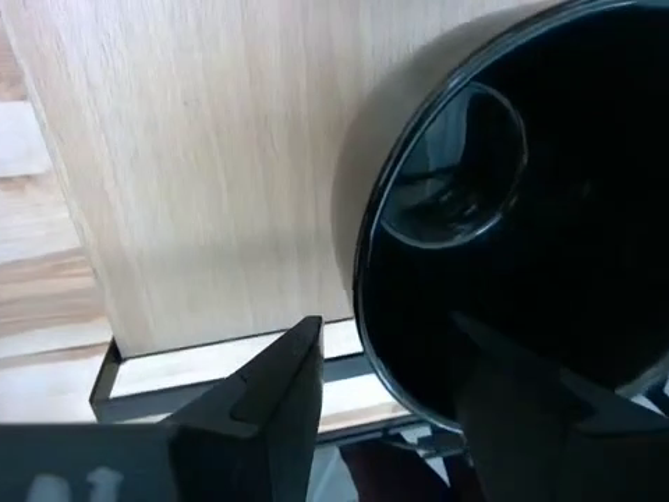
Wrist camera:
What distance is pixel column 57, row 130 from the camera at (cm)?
about 14.5 cm

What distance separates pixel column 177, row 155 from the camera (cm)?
about 15.7 cm

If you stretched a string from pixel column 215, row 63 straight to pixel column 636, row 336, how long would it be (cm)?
about 16.3 cm

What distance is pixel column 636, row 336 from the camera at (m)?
about 0.142 m

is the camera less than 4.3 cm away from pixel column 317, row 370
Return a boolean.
false

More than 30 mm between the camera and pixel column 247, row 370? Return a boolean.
true

